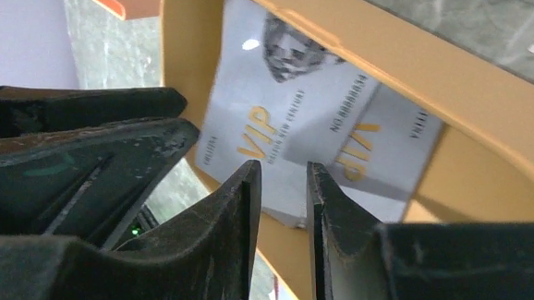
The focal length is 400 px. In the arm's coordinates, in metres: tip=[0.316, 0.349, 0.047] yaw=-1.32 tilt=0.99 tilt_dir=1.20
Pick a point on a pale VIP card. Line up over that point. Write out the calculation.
Pale VIP card: at (377, 167)
Going straight down, the gripper lands at: (290, 166)
Gap right in the image ≈ 0.027 m
Gap up in the image ≈ 0.004 m
Image right, in the arm's axes = (cos(yaw), sin(yaw)) = (cos(-1.32), sin(-1.32)) = (0.248, -0.969)
Image up, in the arm's axes = (-sin(yaw), cos(yaw)) = (0.969, 0.248)
Move = gap right * image right + gap up * image up = 0.027 * (0.248, -0.969) + 0.004 * (0.969, 0.248) = (0.011, -0.025) m
Target = tip + move = (0.316, 0.349) + (0.011, -0.025) = (0.327, 0.324) m
Distance to move = sqrt(0.011^2 + (-0.025)^2) = 0.027 m
Lined up to begin with (within 0.02 m)? 0.027 >= 0.02, so no
